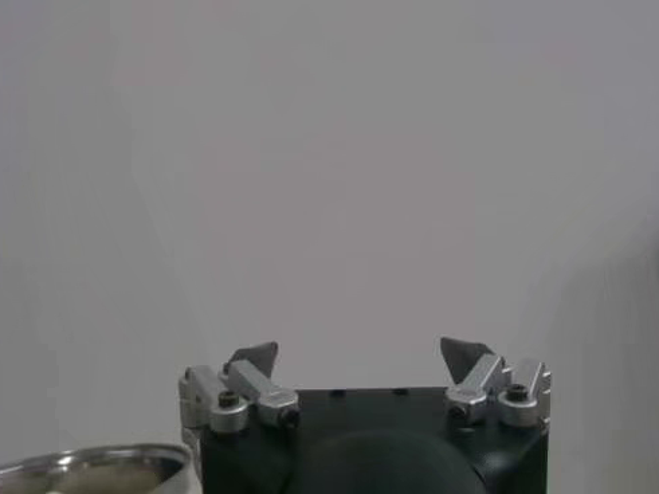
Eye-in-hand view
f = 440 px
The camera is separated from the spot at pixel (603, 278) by 67.0 cm.
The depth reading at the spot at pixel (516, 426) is 14.9 cm.
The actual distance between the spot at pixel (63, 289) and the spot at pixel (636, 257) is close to 88.7 cm.
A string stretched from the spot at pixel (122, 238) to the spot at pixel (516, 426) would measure 66.0 cm.
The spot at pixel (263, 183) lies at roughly 69.7 cm from the camera.
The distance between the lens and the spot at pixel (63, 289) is 67.5 cm.
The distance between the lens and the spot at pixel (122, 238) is 68.4 cm.
